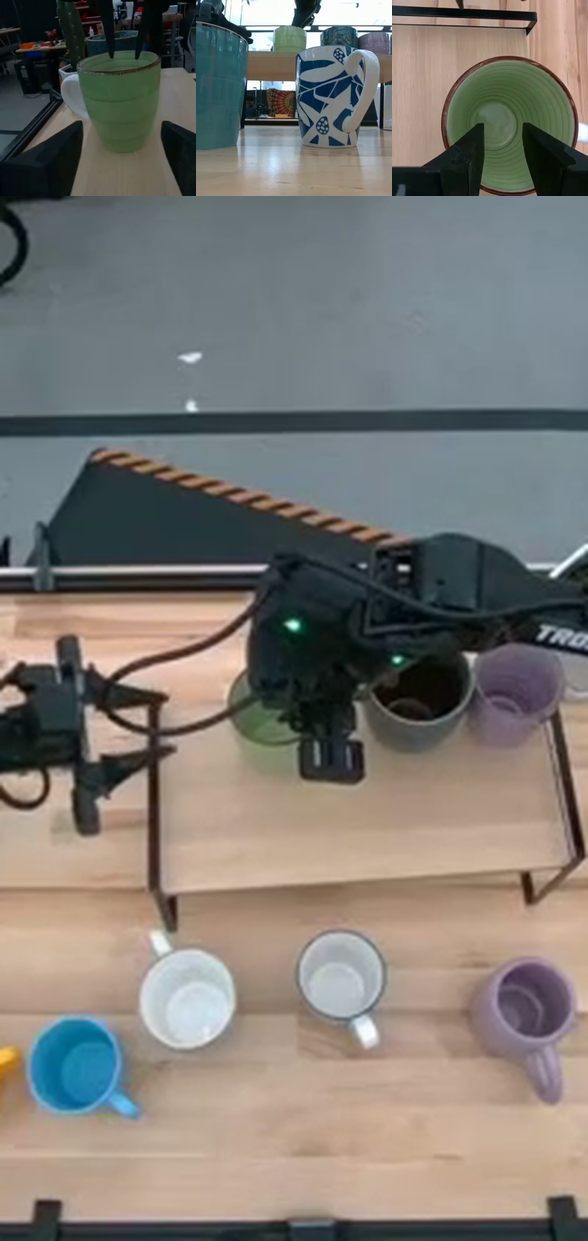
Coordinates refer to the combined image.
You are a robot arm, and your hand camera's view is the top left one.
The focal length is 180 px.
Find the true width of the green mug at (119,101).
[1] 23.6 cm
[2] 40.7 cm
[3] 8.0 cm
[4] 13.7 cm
[3]
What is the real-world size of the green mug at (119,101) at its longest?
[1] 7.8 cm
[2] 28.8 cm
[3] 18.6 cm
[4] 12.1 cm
[4]
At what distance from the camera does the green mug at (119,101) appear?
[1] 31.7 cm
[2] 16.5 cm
[2]
